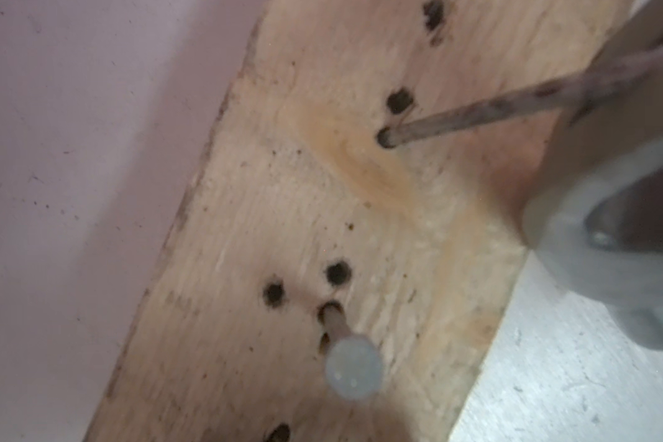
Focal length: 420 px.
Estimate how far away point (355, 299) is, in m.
0.099
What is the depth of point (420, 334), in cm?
10.0
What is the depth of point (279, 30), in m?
0.096
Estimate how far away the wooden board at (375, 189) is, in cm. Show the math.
True size ≈ 7.8 cm
Opposite edges: (216, 123), (524, 251)
Apparent size = √((524 - 216)² + (251 - 123)²) = 334 px
Depth = focal length × true size / apparent size = 420 × 7.8 / 334 = 9.8 cm
